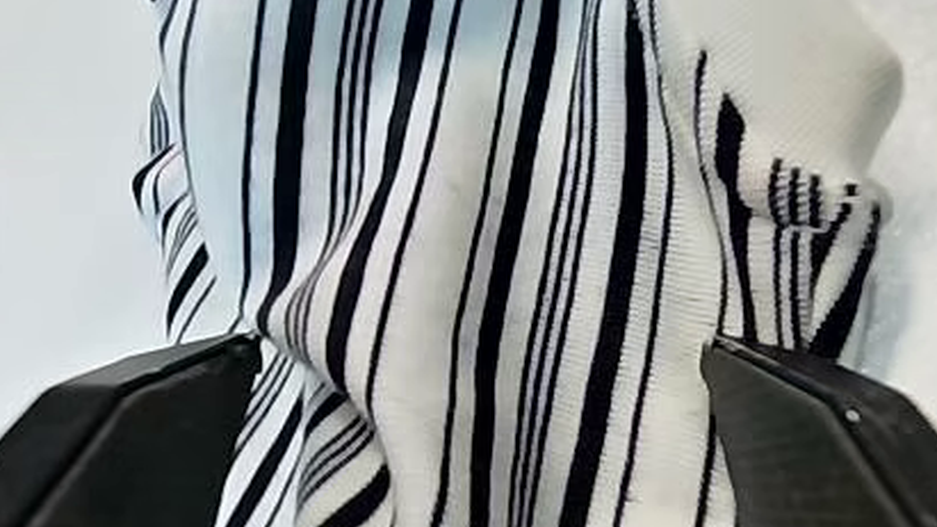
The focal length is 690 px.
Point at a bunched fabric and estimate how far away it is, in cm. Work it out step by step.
Position in the image: (520, 195)
Edge pixels: (169, 287), (865, 287)
Size in pixels = 865 - 169 = 696 px
Actual size ~ 12.3 cm
Depth = focal length * actual size / size in pixels = 690 * 12.3 / 696 = 12.2 cm
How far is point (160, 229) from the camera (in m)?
0.178
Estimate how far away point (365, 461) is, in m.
0.101
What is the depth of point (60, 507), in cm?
5.9
